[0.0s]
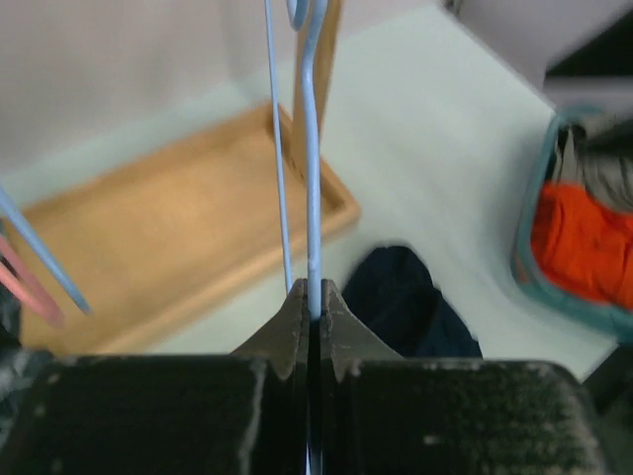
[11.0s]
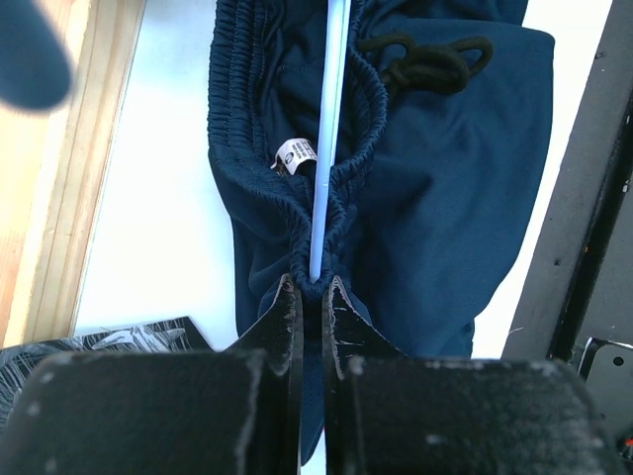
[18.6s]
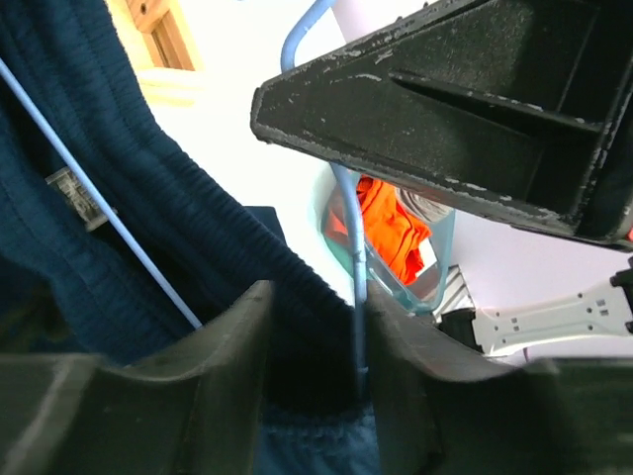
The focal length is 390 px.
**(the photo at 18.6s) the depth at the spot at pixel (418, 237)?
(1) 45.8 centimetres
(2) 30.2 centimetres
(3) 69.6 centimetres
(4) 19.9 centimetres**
(3) 69.6 centimetres

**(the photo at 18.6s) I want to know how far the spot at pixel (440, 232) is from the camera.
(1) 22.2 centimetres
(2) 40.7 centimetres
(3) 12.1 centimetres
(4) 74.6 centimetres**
(4) 74.6 centimetres

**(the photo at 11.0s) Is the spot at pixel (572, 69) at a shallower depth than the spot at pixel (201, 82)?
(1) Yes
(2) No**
(1) Yes

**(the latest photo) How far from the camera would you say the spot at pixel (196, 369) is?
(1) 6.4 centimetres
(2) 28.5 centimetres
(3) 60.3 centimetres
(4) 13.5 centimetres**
(1) 6.4 centimetres

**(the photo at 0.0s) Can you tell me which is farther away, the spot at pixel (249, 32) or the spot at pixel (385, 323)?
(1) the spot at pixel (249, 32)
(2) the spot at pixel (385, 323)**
(1) the spot at pixel (249, 32)

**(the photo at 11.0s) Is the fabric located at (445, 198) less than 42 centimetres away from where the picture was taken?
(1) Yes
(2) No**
(1) Yes

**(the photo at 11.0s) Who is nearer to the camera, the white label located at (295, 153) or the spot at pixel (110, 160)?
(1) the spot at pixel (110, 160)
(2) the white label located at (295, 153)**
(2) the white label located at (295, 153)

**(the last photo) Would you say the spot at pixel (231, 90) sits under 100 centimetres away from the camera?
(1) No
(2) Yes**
(2) Yes

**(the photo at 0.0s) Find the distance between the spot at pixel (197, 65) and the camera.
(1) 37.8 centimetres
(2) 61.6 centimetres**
(2) 61.6 centimetres

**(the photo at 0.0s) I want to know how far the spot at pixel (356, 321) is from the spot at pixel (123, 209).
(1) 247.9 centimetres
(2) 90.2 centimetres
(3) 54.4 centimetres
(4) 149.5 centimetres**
(3) 54.4 centimetres

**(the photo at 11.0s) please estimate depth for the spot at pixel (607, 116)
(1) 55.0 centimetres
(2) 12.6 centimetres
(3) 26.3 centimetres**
(3) 26.3 centimetres

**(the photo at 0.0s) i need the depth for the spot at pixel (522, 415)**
3.2 centimetres.

